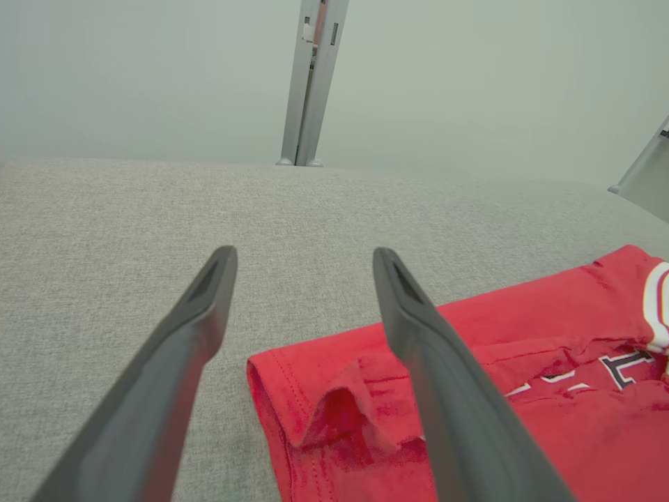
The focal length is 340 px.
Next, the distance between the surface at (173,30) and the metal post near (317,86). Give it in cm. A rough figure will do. I get 26 cm.
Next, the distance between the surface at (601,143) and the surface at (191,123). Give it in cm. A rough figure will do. I get 102 cm.
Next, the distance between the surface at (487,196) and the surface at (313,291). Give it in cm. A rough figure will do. I get 31 cm.
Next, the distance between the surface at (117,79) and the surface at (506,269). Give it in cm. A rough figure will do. I get 63 cm.
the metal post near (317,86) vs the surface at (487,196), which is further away Looks like the metal post near (317,86).
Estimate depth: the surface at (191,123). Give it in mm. 602 mm.
